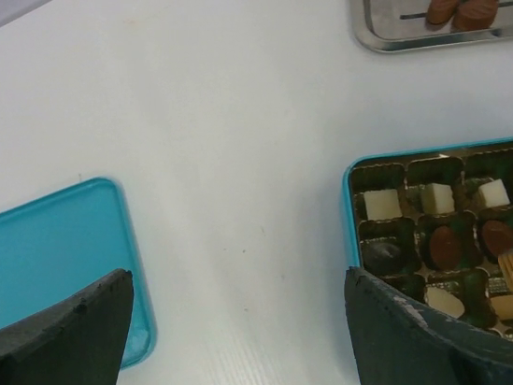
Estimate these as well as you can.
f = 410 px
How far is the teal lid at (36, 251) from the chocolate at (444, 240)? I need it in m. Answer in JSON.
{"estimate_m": 0.37}
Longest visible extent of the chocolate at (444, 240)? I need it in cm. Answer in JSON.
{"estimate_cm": 3}
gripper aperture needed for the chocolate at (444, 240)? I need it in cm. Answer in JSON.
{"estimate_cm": 2}
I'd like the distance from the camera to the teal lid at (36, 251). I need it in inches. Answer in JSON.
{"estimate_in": 16}
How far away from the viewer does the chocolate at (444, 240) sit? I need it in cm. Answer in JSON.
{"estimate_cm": 31}
